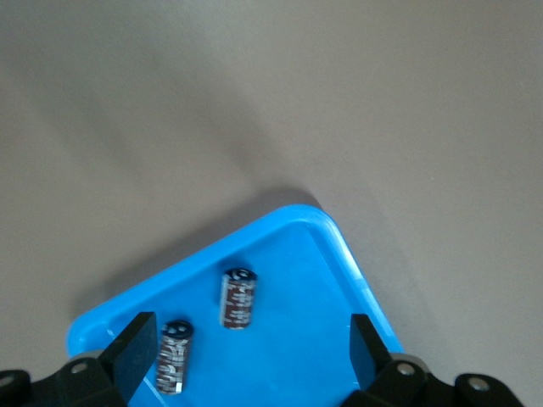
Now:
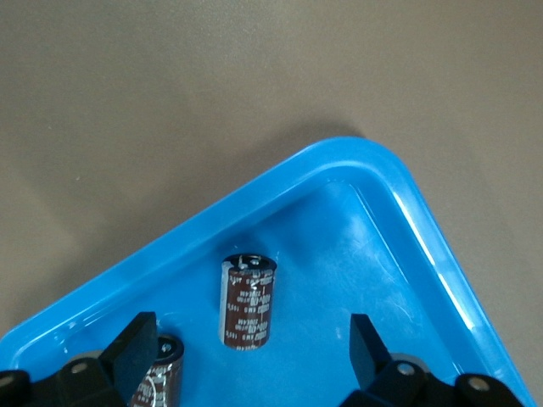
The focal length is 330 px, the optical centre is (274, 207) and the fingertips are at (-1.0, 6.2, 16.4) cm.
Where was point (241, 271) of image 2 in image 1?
[235, 281]
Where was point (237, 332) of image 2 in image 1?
[231, 318]
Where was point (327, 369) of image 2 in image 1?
[291, 342]
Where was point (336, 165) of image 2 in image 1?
[294, 220]
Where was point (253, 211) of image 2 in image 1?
[242, 246]
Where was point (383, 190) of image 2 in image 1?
[323, 237]
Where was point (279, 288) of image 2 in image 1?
[258, 290]
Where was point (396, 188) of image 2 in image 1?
[330, 237]
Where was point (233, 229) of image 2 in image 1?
[231, 255]
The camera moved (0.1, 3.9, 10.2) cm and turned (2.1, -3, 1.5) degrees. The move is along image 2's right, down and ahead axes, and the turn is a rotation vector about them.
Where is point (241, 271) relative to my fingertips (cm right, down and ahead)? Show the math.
Match in image 1: (235, 281)
Lens distortion: small
Without the rotation = (235, 281) rotated by (-2.1, 3, -1.5) degrees = (254, 294)
Disparity in y = 294 - 271 = 23 px
Pixels from centre = 294 - 207 = 87 px
Depth = (focal length * move down - pixels from centre * move ahead) / disparity = (330 * 3.9 - 87 * 10.2) / 23 = (1287 - 887.4) / 23 = 399.6 / 23 = 17.4 cm
Right of the camera = (x - centre x) * depth / focal length = (241 - 274) * 17.4 / 330 = -1.7 cm
Down from the camera = (y - centre y) * depth / focal length = (271 - 207) * 17.4 / 330 = 3.4 cm
From the fingertips = (right, down, depth) - fingertips = (-1.7, 3.4, 17.4) - (-1.0, 6.2, 16.4) = (-0.7, -2.8, 1.0) cm
Between the fingers? no
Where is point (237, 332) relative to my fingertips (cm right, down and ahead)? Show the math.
Match in image 1: (231, 318)
Lens distortion: small, but there's too little parallax to triangulate reliably
Depth ≈ 17.5 cm
Right of the camera = (x - centre x) * depth / focal length = (237 - 274) * 17.5 / 330 = -2.0 cm
Down from the camera = (y - centre y) * depth / focal length = (332 - 207) * 17.5 / 330 = 6.6 cm
From the fingertips = (right, down, depth) - fingertips = (-2.0, 6.6, 17.5) - (-1.0, 6.2, 16.4) = (-1.0, 0.4, 1.1) cm
Between the fingers? maybe
